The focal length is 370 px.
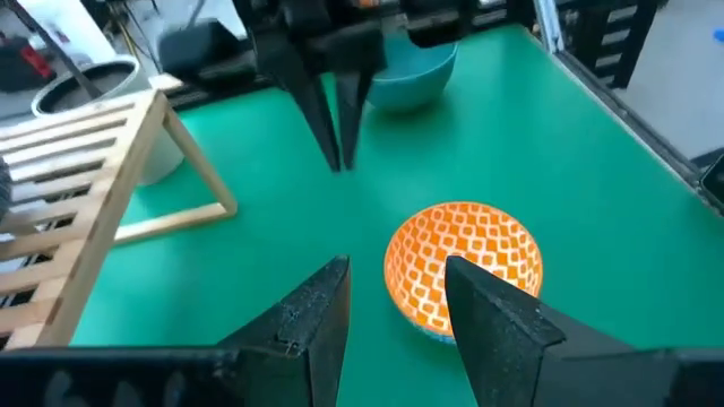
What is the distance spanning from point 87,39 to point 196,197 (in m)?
3.620

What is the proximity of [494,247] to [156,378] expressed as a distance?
271mm

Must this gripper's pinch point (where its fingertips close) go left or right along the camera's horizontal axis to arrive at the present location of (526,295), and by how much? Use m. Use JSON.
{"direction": "right", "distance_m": 0.025}

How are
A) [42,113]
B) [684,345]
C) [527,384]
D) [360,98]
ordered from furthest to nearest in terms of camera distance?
1. [42,113]
2. [684,345]
3. [360,98]
4. [527,384]

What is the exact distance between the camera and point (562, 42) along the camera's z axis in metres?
0.548

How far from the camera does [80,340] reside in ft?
1.236

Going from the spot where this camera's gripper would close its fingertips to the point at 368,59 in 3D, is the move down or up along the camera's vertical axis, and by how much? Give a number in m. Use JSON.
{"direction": "up", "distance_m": 0.110}

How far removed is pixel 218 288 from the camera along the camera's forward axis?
1.259 feet

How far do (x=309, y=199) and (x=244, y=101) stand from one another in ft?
0.936

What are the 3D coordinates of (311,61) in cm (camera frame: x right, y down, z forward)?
(-3.3, -8.9, 22.3)

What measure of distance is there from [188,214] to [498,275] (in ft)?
1.222

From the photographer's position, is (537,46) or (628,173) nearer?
(628,173)

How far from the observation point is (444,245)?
0.953 feet

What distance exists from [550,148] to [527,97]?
103mm

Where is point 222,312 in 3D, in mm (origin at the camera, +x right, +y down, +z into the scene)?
(-143, 105, 365)

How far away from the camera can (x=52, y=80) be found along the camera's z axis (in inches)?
123.83

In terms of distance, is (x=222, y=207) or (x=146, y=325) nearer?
(x=146, y=325)

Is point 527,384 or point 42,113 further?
point 42,113

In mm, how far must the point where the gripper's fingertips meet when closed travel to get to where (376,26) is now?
162

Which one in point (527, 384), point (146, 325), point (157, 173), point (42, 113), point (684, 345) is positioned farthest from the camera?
point (157, 173)

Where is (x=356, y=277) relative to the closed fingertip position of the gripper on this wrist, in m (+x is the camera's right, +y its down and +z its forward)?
(-0.018, 0.050, 0.250)

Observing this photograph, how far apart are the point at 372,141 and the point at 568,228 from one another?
255mm

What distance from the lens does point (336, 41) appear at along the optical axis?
0.209 meters

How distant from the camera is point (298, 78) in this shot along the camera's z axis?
217 mm

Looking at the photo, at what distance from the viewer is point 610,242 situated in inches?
13.02

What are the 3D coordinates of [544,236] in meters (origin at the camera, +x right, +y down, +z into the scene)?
(0.171, 0.028, 0.348)

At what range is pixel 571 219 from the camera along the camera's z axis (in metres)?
0.354
